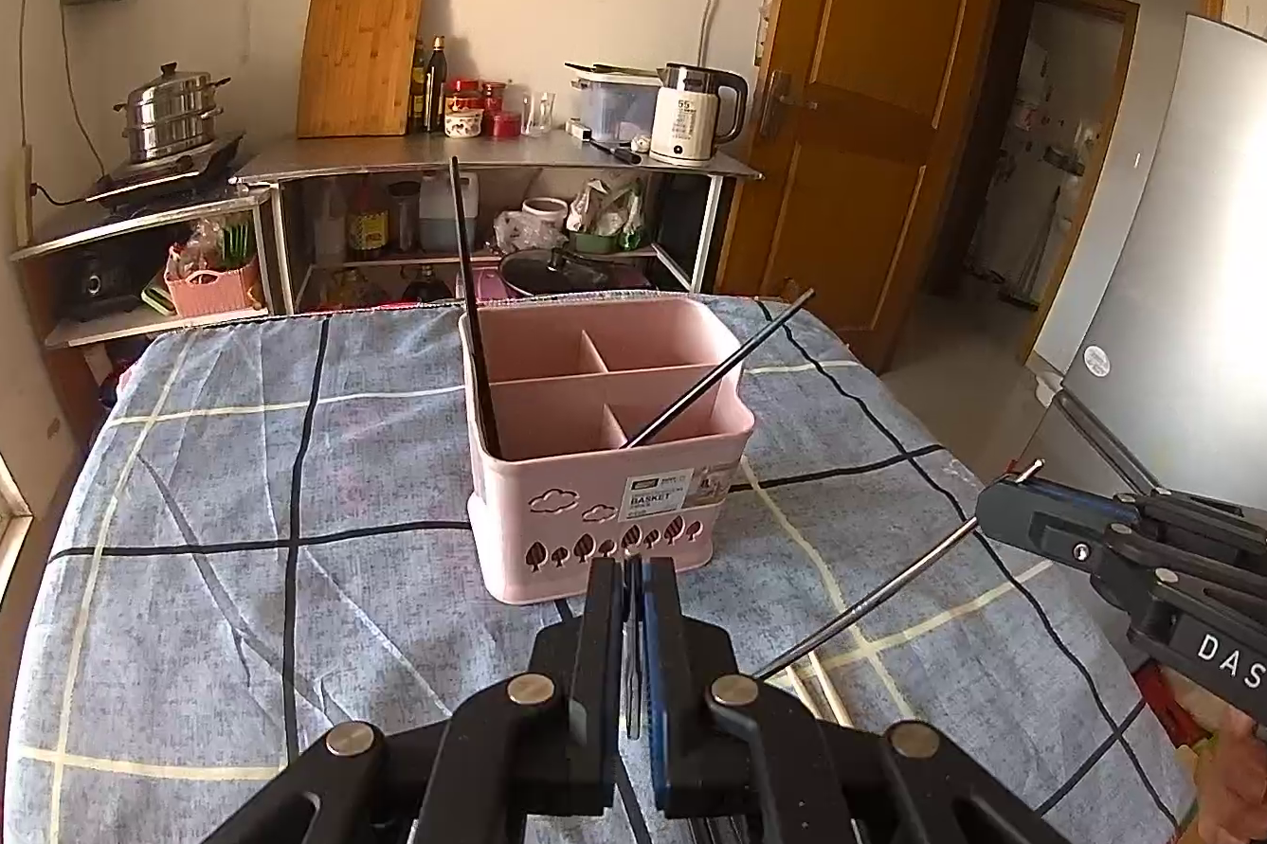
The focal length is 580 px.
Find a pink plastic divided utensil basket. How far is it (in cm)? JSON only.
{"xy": [545, 357], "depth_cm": 34.1}
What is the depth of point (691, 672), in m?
0.085
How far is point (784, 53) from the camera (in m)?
1.230
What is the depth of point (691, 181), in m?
1.521
